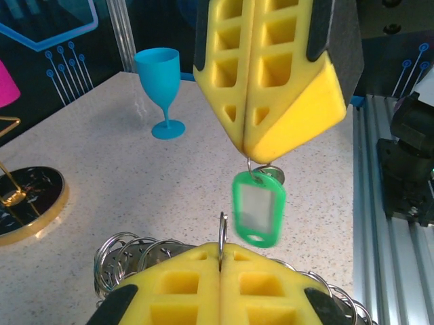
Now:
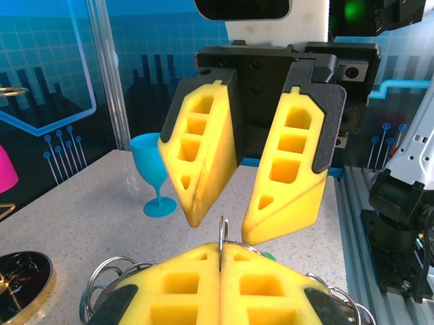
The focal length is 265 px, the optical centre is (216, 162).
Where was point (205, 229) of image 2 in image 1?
[214, 151]
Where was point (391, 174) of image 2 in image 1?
[420, 98]
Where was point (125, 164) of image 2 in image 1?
[133, 87]
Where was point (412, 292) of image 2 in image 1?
[419, 217]
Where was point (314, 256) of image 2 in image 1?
[323, 182]
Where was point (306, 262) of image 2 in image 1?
[314, 186]
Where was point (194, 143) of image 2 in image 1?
moved
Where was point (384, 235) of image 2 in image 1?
[399, 164]
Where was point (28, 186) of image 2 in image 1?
[35, 106]
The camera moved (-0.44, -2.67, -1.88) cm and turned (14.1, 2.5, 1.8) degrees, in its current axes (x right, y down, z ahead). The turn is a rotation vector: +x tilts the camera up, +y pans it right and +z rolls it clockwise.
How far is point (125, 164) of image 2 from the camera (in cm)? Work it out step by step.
Same point in image 1: (133, 87)
Lens distortion: small
Corrected for the turn = (133, 87) rotated by (-14.1, -2.5, -1.8) degrees = (122, 156)
Disparity in y = 156 − 164 = -8 px, too small to triangulate
Depth ≈ 80.2 cm
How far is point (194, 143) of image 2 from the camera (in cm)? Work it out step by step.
Same point in image 1: it moved, so can't triangulate
Depth ≈ 11.7 cm
